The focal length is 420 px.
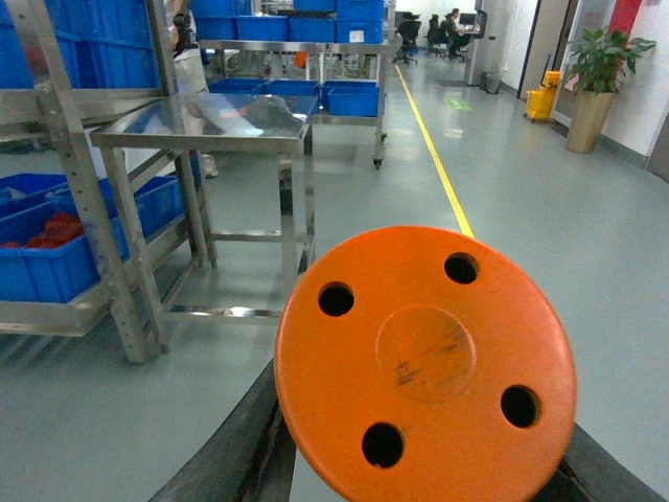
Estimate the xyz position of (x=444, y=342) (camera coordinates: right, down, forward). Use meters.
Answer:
(0.016, 0.013, 0.066)

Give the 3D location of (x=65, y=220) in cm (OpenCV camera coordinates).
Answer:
(-99.3, -14.2, 150.6)

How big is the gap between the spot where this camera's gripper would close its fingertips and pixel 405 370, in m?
0.036

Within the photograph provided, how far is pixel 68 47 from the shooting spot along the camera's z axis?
3.932ft

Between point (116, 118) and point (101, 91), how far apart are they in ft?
0.273

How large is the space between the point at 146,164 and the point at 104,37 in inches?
16.00

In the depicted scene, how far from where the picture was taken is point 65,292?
116.9cm

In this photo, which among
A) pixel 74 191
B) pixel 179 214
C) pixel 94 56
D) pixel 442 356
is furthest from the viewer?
pixel 179 214

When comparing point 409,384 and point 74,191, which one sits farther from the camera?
point 74,191

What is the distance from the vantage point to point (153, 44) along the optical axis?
150.7 centimetres

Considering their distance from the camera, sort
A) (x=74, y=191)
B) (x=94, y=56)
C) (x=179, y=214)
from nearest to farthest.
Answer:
(x=74, y=191) → (x=94, y=56) → (x=179, y=214)

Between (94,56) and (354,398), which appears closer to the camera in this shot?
(354,398)

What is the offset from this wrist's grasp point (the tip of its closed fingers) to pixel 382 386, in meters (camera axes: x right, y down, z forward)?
(-0.003, -0.003, -0.036)

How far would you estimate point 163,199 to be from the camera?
5.881ft

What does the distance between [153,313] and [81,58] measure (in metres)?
0.824

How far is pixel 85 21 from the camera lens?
123.6 cm

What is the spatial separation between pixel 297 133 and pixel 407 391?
112.7 centimetres

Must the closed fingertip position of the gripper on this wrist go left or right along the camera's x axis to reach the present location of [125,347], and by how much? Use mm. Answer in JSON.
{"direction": "left", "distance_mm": 730}

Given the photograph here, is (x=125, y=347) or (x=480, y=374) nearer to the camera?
(x=480, y=374)

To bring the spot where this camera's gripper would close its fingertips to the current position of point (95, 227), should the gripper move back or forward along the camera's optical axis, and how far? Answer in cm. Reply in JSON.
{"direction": "forward", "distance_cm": 106.3}

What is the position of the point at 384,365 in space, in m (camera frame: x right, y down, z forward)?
(0.007, 0.017, 0.066)

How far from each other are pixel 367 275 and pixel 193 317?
4.745 ft

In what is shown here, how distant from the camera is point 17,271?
114.0 cm

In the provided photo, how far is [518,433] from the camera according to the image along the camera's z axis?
0.221 ft

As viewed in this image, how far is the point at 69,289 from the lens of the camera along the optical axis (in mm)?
1173

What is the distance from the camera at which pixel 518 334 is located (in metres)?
0.066
